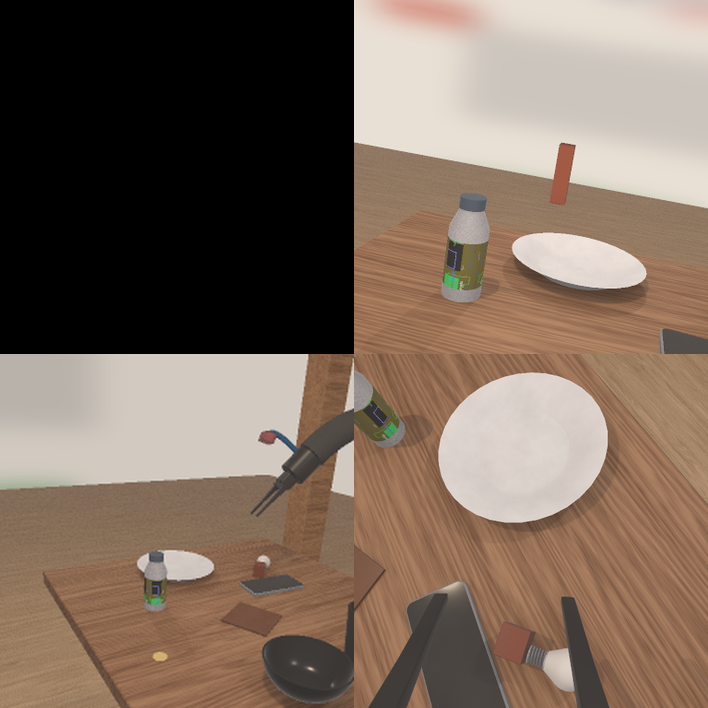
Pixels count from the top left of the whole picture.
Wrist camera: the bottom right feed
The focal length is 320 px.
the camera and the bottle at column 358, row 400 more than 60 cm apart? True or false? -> false
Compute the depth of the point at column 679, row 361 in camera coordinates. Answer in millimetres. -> About 1230 mm.
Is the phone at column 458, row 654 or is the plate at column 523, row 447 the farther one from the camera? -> the plate
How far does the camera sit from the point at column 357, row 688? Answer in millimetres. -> Around 319 mm.
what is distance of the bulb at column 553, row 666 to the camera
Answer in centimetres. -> I'd say 27.0 cm.
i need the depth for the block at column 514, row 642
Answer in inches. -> The depth is 11.0 in.
